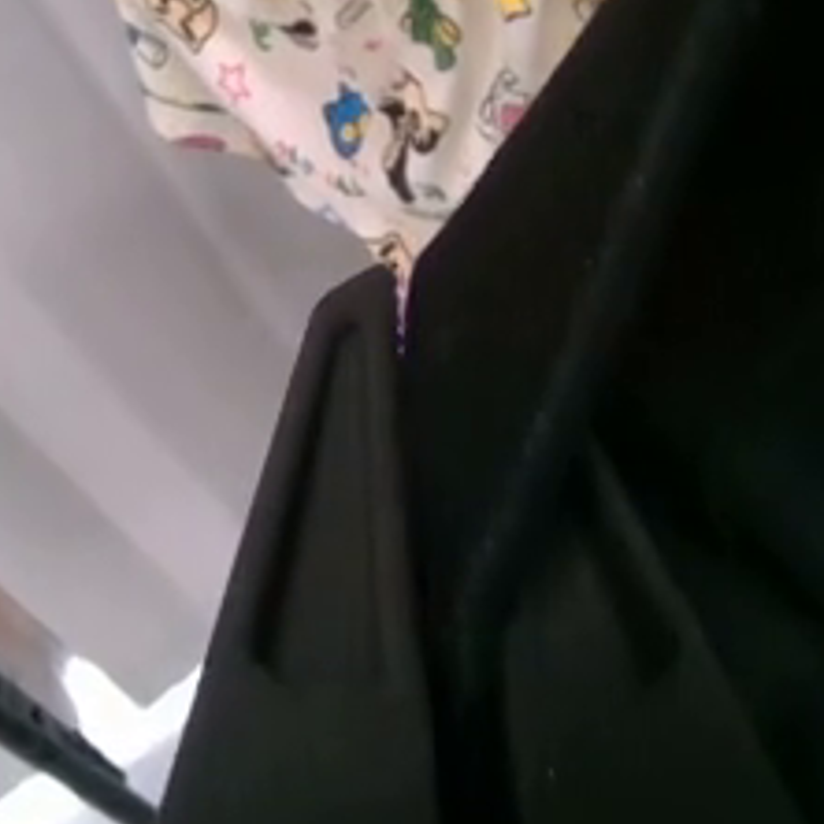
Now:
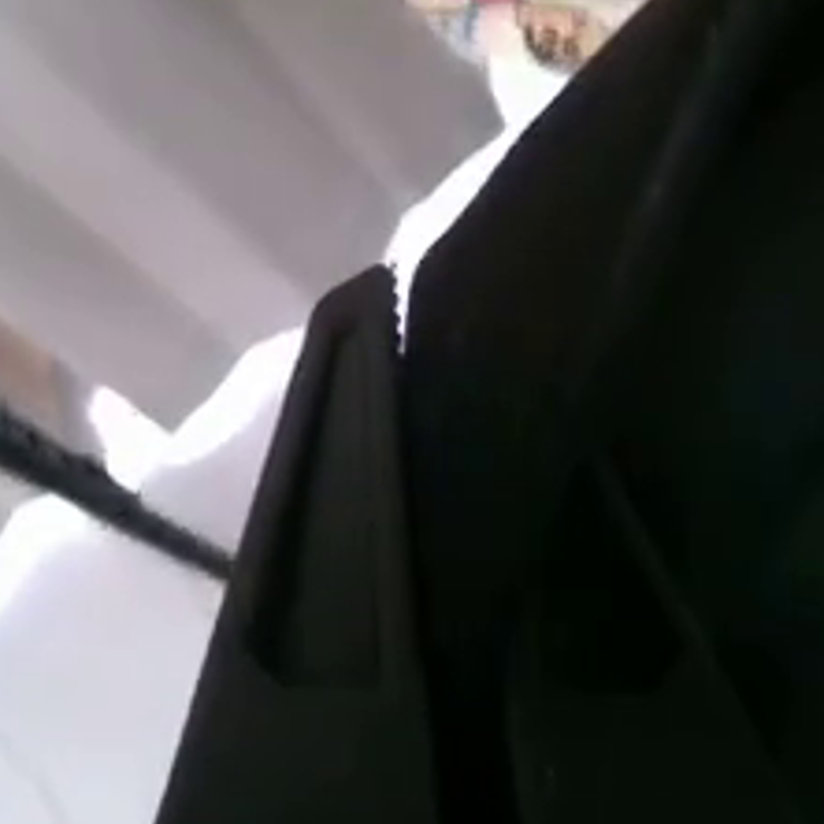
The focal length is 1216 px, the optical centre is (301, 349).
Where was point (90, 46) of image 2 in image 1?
[118, 334]
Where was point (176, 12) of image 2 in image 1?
[199, 310]
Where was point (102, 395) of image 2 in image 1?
[74, 660]
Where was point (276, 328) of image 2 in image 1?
hidden
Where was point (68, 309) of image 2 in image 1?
[60, 573]
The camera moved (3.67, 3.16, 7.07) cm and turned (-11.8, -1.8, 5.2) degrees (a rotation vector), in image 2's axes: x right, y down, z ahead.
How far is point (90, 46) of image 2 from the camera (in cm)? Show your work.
In image 1: (118, 334)
Lens distortion: small
Without the rotation = (118, 334) rotated by (11.8, 1.8, -5.2) degrees = (141, 96)
Shift in x = 141 - 90 = 51 px
Pixels from centre = 141 - 301 = -160 px
Depth = (focal length · move right - pixels from centre · move ahead) / shift = (1216 · 3.67 - (-160) · 7.07) / 51 = (4462.72 - (-1131.2)) / 51 = 5593.92 / 51 = 109.7 cm
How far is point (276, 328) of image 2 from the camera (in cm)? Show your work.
In image 1: hidden, so can't triangulate
Estimated depth ≈ 140.4 cm
